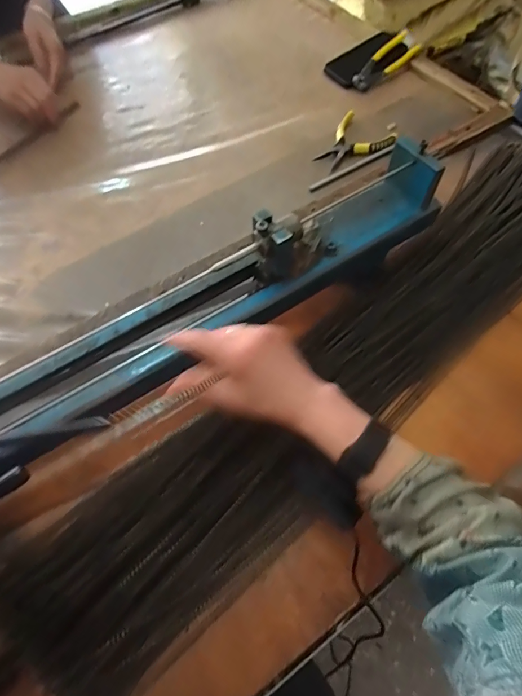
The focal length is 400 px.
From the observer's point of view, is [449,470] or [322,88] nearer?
[449,470]

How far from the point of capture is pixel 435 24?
1.585 metres

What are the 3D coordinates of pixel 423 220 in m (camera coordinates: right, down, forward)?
(0.214, -0.168, 0.535)

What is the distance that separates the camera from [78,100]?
29.54 inches

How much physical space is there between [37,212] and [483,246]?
657 mm

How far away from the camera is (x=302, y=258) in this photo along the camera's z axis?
47.3 cm

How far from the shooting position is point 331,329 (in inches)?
19.79

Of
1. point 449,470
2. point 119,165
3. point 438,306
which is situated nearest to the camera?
point 449,470

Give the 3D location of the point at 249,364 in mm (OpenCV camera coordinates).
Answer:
(-10, 14, 352)

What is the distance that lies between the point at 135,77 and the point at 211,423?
75.4 centimetres

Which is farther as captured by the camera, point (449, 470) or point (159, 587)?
point (159, 587)

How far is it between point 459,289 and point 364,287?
0.414 feet

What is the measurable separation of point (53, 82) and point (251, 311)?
681 mm

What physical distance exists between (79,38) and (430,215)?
880mm

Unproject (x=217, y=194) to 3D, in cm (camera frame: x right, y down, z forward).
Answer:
(-6.9, -24.1, 63.8)

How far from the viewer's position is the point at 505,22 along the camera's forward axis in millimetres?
1596

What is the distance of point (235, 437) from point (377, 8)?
1665 millimetres

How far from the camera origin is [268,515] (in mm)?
421

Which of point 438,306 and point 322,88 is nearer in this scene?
point 438,306

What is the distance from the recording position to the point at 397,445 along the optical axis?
0.336 metres

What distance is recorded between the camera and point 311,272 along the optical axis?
1.543 ft

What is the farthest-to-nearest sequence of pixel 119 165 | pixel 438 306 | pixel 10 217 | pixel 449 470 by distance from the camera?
pixel 119 165 → pixel 10 217 → pixel 438 306 → pixel 449 470

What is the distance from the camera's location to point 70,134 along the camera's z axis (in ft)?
2.363
